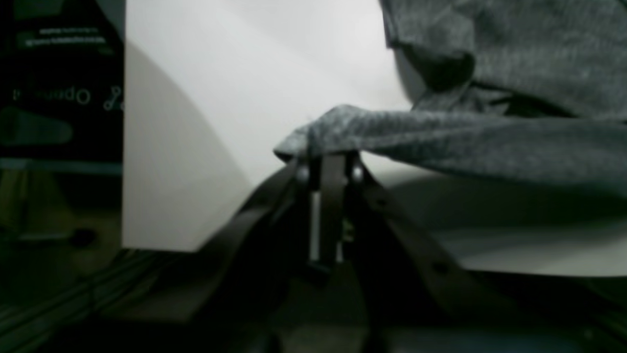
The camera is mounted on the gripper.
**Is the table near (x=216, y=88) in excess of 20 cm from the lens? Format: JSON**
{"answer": true}

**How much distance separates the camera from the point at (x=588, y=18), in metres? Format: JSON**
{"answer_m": 0.223}

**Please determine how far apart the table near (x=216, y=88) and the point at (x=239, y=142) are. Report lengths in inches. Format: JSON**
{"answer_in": 2.2}

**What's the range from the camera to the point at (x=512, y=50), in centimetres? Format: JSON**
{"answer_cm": 23.3}

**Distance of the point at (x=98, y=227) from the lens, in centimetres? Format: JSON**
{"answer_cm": 114.0}

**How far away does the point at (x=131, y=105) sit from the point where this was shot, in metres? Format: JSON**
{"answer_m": 0.280}

